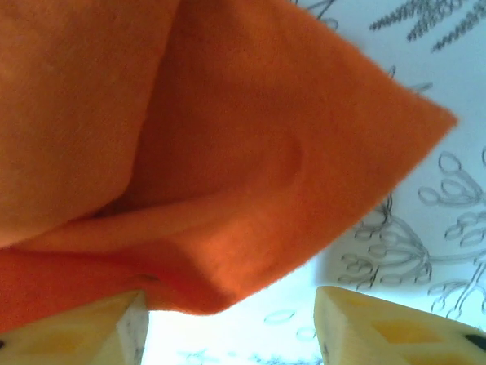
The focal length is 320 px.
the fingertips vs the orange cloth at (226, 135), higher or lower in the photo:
lower
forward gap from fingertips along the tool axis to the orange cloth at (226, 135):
1 cm
